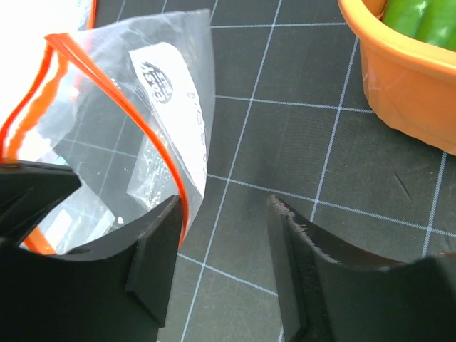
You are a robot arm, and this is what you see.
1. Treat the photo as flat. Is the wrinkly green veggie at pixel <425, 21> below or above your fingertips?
above
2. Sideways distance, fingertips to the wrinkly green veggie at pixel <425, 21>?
15.4 centimeters to the right
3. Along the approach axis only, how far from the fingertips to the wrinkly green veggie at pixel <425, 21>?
14.6 centimeters
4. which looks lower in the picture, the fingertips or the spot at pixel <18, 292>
the spot at pixel <18, 292>
